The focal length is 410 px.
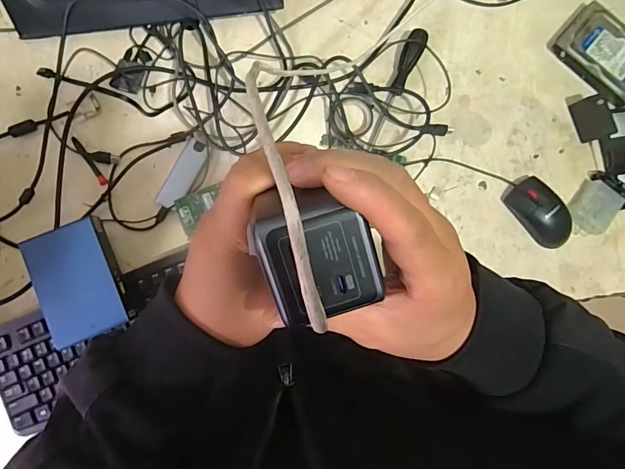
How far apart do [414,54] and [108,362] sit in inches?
21.85

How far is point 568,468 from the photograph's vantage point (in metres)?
0.235

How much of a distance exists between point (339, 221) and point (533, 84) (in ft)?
2.008

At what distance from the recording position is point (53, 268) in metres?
0.507

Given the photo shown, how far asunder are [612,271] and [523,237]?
142 millimetres

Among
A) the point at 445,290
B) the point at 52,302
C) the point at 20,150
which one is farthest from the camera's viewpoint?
the point at 20,150

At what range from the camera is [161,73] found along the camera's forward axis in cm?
57.7

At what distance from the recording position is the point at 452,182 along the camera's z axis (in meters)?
0.628

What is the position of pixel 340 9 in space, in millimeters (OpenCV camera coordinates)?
(43, -347, 609)

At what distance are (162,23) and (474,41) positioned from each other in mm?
475

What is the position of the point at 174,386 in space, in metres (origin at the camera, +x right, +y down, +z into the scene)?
(-0.080, 0.086, 0.242)

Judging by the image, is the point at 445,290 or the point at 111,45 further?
the point at 111,45

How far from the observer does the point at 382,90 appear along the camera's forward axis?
601 mm

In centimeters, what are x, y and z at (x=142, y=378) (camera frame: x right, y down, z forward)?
(-9.7, 8.0, 23.7)

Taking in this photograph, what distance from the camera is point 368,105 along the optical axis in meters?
0.604

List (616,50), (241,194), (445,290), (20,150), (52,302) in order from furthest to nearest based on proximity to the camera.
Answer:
(616,50) → (20,150) → (52,302) → (241,194) → (445,290)

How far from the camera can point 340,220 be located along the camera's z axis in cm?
17.3

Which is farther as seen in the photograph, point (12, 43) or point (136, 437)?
point (12, 43)

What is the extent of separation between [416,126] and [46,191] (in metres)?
0.535

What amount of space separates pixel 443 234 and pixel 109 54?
1.864 feet

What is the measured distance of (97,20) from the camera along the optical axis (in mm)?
548

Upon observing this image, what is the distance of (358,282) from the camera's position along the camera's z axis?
183 mm

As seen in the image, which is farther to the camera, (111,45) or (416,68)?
(416,68)
